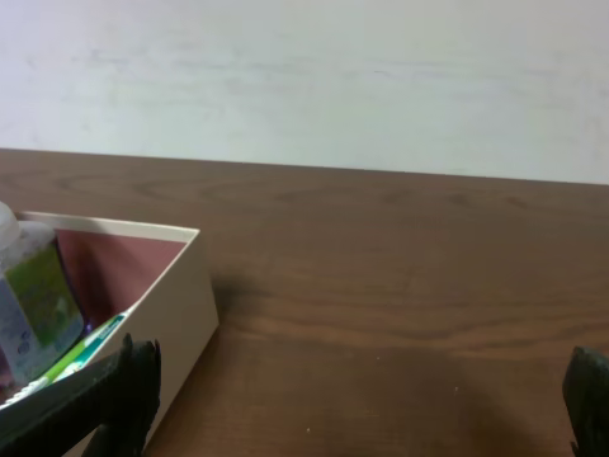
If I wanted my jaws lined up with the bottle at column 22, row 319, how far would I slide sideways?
Left: 20.7 centimeters.
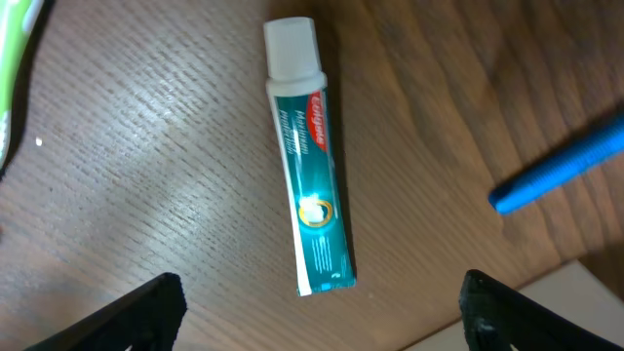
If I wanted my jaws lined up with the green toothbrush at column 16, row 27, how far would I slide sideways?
Left: 10.0 centimeters.
